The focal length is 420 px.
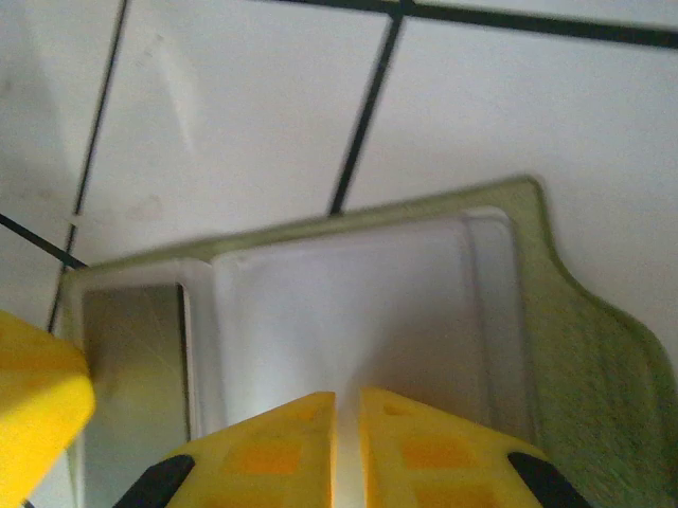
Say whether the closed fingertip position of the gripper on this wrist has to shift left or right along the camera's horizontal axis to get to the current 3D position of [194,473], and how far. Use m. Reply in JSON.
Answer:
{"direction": "left", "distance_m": 0.023}

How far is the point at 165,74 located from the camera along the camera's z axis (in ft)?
0.428

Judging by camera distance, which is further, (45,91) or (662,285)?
(45,91)

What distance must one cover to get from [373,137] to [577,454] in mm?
80

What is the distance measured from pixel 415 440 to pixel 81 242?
137 millimetres

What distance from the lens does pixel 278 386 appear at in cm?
11.1

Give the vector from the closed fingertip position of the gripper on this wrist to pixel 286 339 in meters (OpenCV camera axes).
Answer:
(-0.016, -0.013, 0.017)

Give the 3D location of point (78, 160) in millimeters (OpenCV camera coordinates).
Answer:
(-94, -35, 150)

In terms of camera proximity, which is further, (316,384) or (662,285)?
(316,384)

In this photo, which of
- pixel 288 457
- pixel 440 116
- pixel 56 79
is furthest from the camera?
pixel 56 79

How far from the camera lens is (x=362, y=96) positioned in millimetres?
101

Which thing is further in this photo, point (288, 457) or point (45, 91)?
point (45, 91)

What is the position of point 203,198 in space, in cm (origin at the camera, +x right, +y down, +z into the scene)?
(-4.0, -1.8, 12.4)

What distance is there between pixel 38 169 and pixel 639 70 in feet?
0.627

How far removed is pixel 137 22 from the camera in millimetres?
136

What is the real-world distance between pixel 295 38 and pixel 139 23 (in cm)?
6.3

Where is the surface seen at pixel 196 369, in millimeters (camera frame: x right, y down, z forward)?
(-40, 32, 118)

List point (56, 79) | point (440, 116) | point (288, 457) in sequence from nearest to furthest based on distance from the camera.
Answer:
point (288, 457) → point (440, 116) → point (56, 79)

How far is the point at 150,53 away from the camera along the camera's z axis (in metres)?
0.133

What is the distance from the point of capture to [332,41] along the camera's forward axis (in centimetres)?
10.5

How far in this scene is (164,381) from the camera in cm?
12.5

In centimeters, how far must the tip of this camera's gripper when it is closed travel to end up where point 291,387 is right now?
2.2

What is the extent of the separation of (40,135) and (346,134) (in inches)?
5.16

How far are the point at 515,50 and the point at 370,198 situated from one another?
0.044 meters

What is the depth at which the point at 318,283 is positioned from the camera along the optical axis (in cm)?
10.7

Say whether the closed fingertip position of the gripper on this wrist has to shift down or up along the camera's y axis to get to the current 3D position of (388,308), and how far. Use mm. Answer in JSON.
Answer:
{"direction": "up", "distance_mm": 23}

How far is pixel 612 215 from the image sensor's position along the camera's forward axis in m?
0.079
